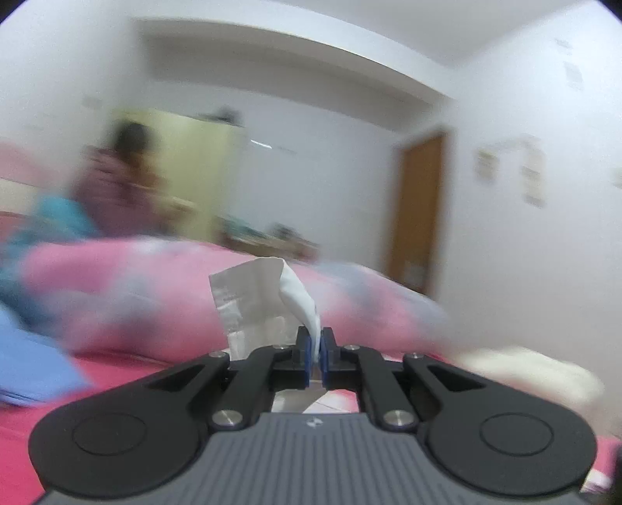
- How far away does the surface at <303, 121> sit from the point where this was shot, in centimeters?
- 252 cm, roughly.
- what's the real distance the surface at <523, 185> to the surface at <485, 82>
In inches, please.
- The distance is about 35 in.
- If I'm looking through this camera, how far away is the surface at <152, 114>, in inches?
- Its depth is about 70 in.
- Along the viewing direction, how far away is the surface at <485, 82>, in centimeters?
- Somewhere near 151 cm.
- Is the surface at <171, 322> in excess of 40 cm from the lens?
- Yes
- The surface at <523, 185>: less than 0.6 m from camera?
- No
